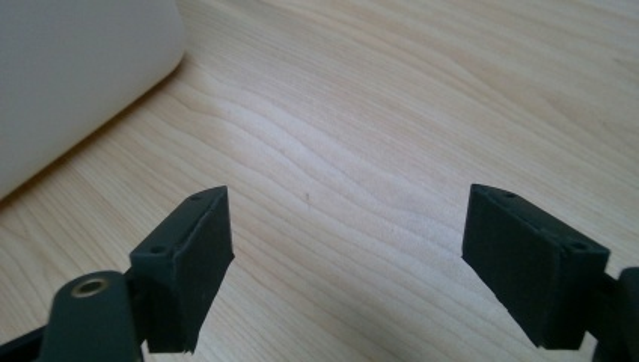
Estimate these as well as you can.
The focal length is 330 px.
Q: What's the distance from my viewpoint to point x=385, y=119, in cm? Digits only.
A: 19.5
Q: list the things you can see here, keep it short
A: wooden surface, two dark gripper fingers, pale object with a rounded corner
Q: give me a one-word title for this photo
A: gripper
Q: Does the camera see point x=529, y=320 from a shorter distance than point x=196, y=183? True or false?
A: True.
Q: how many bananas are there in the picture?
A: there are no bananas in view.
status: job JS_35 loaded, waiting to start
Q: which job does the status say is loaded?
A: job JS_35
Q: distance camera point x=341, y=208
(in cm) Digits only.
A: 17.0
